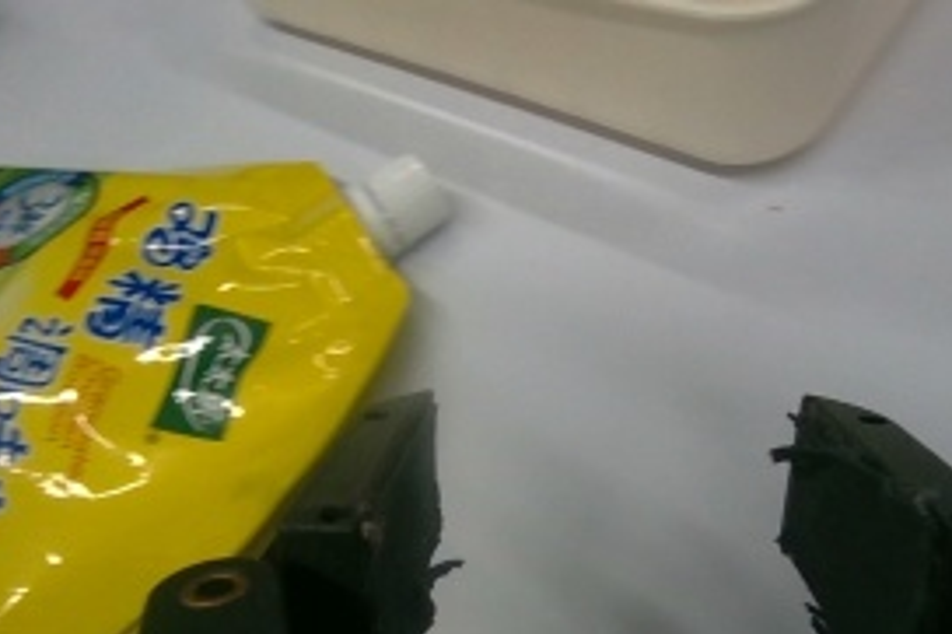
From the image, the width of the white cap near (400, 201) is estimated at 2.1 cm.
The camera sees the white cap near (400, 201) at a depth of 19.4 cm.
